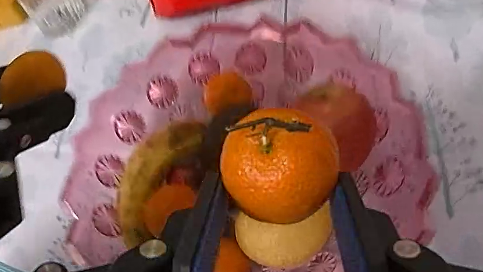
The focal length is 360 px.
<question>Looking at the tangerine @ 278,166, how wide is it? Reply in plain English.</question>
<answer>From the image, the width of the tangerine @ 278,166 is estimated at 1.5in.</answer>
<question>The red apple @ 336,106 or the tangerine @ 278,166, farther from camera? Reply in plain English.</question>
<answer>Measured from the camera, the farther of the red apple @ 336,106 and the tangerine @ 278,166 is the red apple.</answer>
